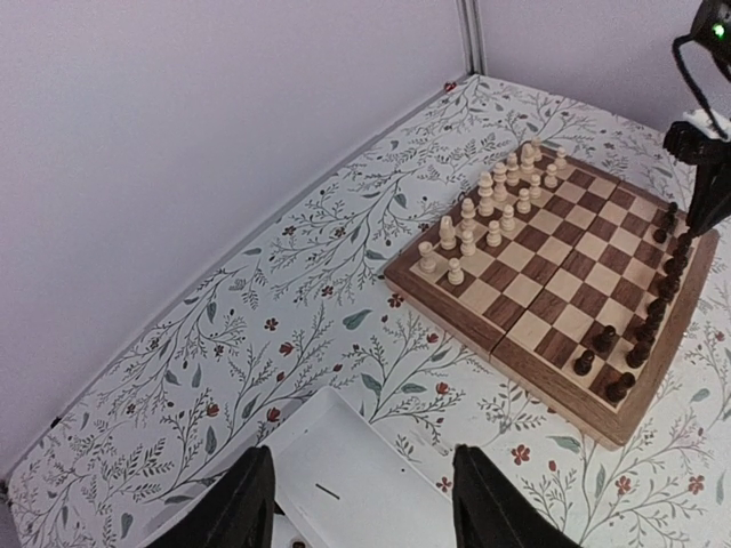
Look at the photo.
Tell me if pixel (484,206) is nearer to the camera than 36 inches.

yes

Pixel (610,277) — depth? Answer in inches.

12.9

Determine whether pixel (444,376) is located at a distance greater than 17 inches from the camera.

no

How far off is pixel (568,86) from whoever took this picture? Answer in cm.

60.2

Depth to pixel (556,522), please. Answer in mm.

235

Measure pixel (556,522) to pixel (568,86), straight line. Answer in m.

0.691

